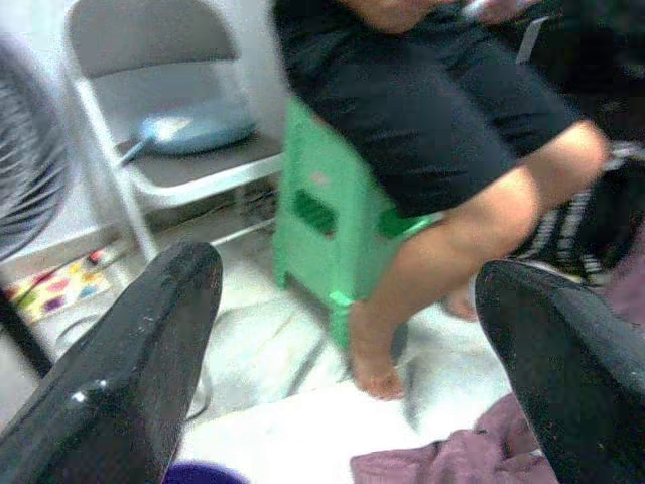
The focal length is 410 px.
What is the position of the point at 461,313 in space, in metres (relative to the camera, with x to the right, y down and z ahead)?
(0.351, 0.181, 1.058)

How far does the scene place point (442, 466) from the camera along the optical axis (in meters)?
0.705

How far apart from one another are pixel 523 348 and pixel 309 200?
841 mm

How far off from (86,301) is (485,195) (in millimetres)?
1070

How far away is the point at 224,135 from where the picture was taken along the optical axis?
1031 millimetres

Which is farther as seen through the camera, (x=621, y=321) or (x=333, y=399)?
(x=333, y=399)

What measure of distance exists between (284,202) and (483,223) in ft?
1.647

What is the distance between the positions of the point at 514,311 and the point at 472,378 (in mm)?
950

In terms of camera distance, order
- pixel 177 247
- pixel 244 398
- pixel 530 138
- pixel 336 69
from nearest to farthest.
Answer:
pixel 177 247 < pixel 336 69 < pixel 530 138 < pixel 244 398

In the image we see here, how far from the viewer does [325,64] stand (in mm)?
661

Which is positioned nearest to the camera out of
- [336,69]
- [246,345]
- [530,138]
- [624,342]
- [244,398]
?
[624,342]

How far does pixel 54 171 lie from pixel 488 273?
0.500 m

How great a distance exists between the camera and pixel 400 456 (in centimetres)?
79.3

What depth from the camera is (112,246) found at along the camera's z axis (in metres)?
1.319

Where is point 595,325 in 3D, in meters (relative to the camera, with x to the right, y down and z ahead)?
(0.044, 0.013, 0.066)

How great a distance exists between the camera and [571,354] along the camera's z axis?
0.222 feet

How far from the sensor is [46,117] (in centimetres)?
43.5

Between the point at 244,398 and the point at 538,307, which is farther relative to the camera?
the point at 244,398

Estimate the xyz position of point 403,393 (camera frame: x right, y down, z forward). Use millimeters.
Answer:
(173, 334, 907)

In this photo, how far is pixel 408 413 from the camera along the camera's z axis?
0.872m

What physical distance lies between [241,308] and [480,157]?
742 mm

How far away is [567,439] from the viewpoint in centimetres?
7.0

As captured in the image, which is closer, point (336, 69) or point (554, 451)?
point (554, 451)
